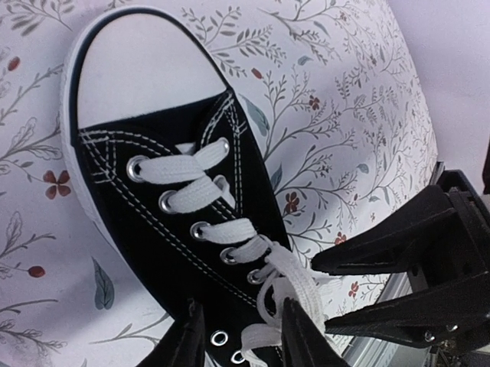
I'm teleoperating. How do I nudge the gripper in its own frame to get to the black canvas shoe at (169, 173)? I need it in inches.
1 in left, 2 in up, 1 in forward
